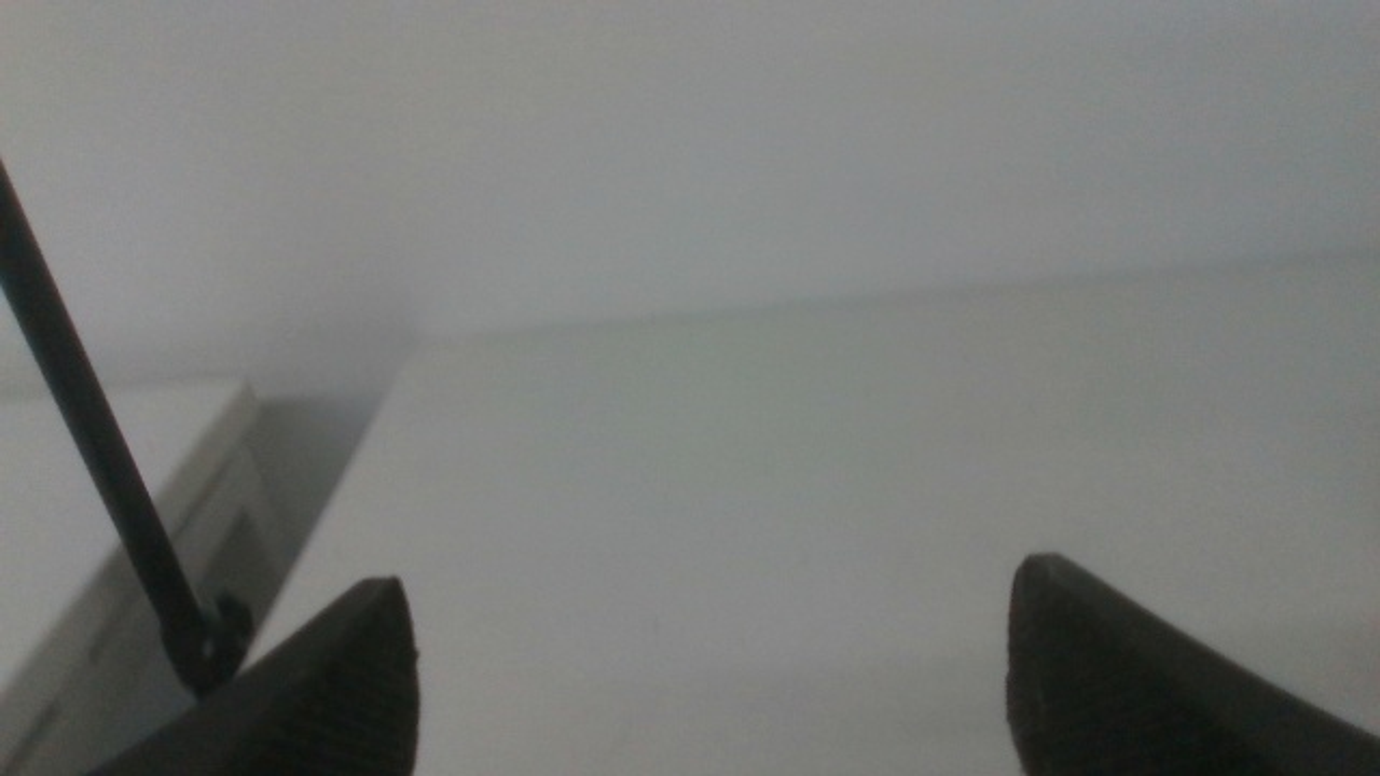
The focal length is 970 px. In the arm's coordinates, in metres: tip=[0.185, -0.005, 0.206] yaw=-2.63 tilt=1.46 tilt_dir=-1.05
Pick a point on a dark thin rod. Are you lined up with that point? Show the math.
Dark thin rod: at (31, 289)
Going straight down, the gripper lands: below the image
Offset right in the image: about -0.276 m
Offset up in the image: about 0.286 m
Image right, in the arm's axes = (cos(yaw), sin(yaw)) = (cos(-2.63), sin(-2.63)) = (-0.872, -0.490)
Image up, in the arm's axes = (-sin(yaw), cos(yaw)) = (0.490, -0.872)
Move = offset right * image right + offset up * image up = -0.276 * (-0.872, -0.490) + 0.286 * (0.490, -0.872) = (0.381, -0.114) m
Goal = tip + move = (0.185, -0.005) + (0.381, -0.114) = (0.566, -0.119) m
Distance to move = sqrt(0.381^2 + (-0.114)^2) = 0.398 m
Lined up (within 0.02 m)? 0.398 >= 0.02, so no
